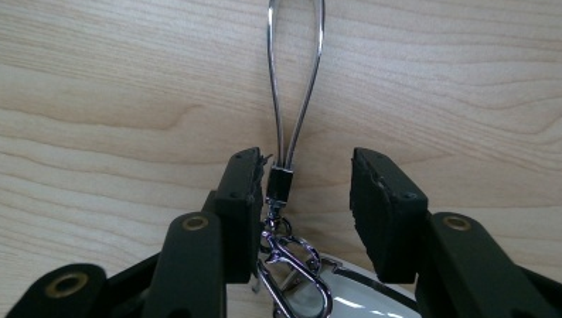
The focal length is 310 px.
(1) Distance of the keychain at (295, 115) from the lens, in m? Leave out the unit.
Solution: 0.130
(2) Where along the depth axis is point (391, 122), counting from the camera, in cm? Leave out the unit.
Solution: 12.9
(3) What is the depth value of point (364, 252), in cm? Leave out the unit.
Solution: 13.8
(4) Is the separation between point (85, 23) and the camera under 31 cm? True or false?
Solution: True
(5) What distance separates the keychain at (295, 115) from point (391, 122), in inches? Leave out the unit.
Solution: 1.6
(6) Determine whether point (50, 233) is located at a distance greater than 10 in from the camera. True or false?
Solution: False
